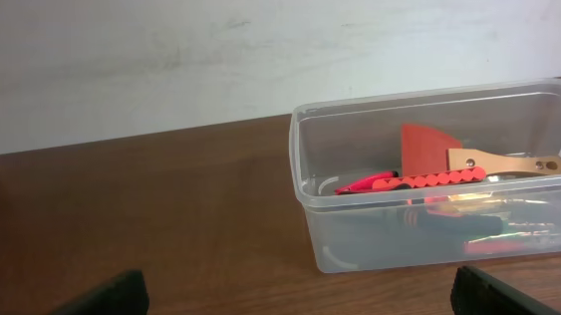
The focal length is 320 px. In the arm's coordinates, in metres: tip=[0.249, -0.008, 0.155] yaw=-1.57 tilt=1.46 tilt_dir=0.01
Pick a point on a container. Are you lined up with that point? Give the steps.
Container: pixel (543, 118)
Where the gripper would land, going straight down: below the image
Offset right in the image ~ 0.276 m
Offset up in the image ~ 0.288 m
Image right, in the arm's axes = (cos(yaw), sin(yaw)) = (cos(-1.57), sin(-1.57)) = (0.001, -1.000)
Image up, in the arm's axes = (-sin(yaw), cos(yaw)) = (1.000, 0.001)
Move = offset right * image right + offset up * image up = 0.276 * (0.001, -1.000) + 0.288 * (1.000, 0.001) = (0.288, -0.276) m
Target = tip + move = (0.249, -0.008) + (0.288, -0.276) = (0.537, -0.284) m
Distance to move = sqrt(0.288**2 + (-0.276)**2) = 0.399 m
Lined up (within 0.02 m)? 0.399 >= 0.02, so no
